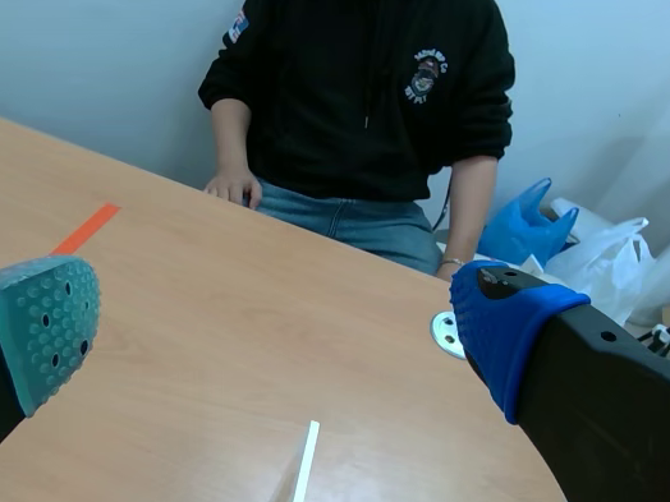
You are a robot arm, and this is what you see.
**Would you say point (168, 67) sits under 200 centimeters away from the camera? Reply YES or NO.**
YES

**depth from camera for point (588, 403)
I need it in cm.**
Approximately 7.9 centimeters.

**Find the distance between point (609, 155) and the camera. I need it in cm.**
207.2 centimeters.

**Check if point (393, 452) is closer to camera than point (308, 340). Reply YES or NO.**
YES

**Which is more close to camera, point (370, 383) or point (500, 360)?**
Point (500, 360) sits closer.

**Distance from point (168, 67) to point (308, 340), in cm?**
Somewhere around 77.0 centimeters.

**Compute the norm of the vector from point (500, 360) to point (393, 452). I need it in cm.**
40.5 centimeters

